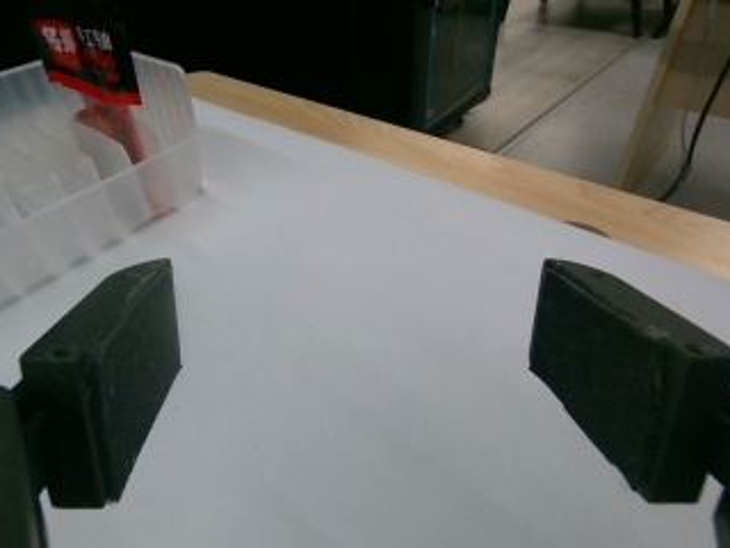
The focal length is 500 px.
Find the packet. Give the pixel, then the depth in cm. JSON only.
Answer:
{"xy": [90, 62], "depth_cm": 32.0}

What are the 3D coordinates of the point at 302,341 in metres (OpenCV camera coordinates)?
(-0.035, 0.037, 0.268)

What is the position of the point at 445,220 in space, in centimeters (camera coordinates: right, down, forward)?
(5.5, -3.7, 35.1)

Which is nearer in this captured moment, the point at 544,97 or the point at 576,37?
the point at 544,97

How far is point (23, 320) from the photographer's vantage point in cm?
28.5

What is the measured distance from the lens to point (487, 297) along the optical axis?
0.290 metres

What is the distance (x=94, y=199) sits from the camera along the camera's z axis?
306mm

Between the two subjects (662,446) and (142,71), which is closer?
(662,446)

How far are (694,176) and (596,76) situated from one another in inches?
36.56

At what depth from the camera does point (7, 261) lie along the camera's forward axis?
10.95 inches

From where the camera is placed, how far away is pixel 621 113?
6.702ft

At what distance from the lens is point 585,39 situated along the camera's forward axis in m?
2.774

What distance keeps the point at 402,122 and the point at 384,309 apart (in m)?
1.423

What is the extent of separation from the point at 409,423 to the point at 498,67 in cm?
260.5

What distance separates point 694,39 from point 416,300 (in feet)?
4.221

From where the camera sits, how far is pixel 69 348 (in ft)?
0.212

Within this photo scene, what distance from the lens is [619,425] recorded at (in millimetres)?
82

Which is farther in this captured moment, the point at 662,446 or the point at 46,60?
the point at 46,60
